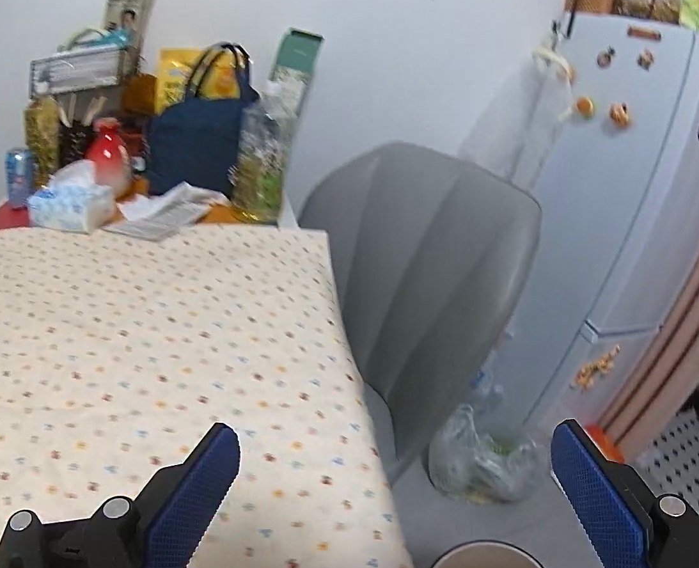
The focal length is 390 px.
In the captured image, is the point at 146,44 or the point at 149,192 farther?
the point at 146,44

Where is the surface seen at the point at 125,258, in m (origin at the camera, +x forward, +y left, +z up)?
(0.473, 0.306, 0.039)

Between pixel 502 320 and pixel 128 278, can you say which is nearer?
pixel 128 278

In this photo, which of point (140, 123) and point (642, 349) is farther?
point (642, 349)

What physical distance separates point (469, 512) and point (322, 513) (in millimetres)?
971

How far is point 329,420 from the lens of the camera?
1.045 ft

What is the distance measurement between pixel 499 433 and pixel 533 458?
0.132 metres

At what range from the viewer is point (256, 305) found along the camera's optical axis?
0.442 m

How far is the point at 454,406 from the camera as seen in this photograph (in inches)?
22.74

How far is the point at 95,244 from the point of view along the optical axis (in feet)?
1.596

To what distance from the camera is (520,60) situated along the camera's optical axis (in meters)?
0.982

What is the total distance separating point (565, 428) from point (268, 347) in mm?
326

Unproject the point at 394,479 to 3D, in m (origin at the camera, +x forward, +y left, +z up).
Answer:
(0.621, -0.074, -0.339)

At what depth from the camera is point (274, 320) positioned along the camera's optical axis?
0.423 metres

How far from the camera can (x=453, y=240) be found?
0.657 m

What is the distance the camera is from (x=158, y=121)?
60.8cm

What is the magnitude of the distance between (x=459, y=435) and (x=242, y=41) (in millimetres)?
1187

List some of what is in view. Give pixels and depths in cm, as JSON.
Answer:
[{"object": "dotted tablecloth", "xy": [106, 354], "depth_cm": 32.4}]
